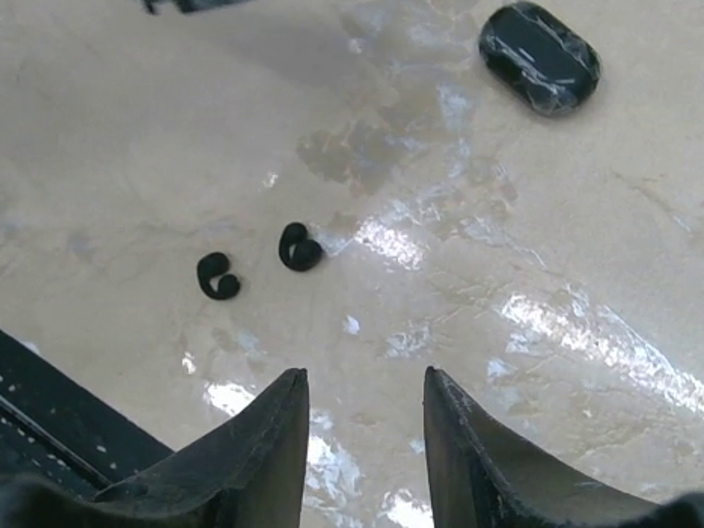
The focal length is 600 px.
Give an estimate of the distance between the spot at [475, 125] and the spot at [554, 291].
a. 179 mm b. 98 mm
b
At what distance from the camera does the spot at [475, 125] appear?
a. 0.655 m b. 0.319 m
b
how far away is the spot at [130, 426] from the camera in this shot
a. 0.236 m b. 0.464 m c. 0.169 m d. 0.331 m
d
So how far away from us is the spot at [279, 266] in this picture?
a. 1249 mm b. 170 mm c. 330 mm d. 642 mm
c
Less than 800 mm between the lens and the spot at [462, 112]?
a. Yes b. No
a
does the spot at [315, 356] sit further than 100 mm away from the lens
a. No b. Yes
b
